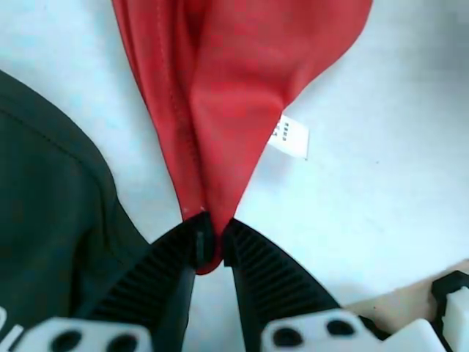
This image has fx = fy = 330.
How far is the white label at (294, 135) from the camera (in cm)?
13.6
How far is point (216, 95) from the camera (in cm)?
12.4
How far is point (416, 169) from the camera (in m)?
0.143
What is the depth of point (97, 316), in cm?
7.9
